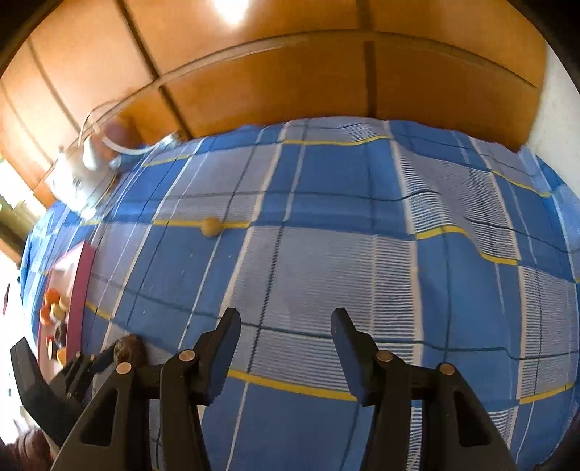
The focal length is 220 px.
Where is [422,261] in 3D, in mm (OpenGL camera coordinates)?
(130, -8, -183)

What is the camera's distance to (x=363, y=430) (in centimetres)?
12.4

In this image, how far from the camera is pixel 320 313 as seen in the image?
0.18 metres

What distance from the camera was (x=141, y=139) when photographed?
42.8 centimetres

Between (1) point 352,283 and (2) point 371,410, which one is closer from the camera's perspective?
(2) point 371,410

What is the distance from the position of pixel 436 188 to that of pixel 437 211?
3.7cm

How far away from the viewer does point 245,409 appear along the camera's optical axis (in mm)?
152

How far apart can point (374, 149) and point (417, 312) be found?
215 millimetres

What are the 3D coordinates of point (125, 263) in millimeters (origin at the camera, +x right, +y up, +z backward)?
(-233, -15, -266)

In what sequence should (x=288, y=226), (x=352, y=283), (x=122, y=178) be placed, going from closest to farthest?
1. (x=352, y=283)
2. (x=288, y=226)
3. (x=122, y=178)

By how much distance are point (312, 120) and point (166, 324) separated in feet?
1.22

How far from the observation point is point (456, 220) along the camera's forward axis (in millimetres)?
167

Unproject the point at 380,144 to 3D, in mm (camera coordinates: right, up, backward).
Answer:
(129, 148, -257)

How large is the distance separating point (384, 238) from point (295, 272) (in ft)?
0.31

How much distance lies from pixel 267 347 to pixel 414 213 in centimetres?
19.4

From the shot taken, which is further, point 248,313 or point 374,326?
point 248,313

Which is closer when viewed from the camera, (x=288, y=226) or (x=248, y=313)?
(x=248, y=313)

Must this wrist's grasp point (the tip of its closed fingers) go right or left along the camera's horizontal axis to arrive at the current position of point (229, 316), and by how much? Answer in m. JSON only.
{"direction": "left", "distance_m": 0.028}

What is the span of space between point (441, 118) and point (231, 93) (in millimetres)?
388

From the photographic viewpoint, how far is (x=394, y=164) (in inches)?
9.14

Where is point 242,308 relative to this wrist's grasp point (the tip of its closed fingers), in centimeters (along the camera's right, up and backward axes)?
(-4.1, -1.5, -7.3)

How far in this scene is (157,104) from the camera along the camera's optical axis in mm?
341

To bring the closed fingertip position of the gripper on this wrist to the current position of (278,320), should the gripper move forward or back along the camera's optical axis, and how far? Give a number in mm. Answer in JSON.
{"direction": "forward", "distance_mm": 60}

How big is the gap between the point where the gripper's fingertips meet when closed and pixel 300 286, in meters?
0.07

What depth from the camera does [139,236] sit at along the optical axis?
286 mm

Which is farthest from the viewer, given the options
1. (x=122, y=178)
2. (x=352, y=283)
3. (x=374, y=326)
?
(x=122, y=178)

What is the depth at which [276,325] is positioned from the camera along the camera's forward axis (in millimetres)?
187
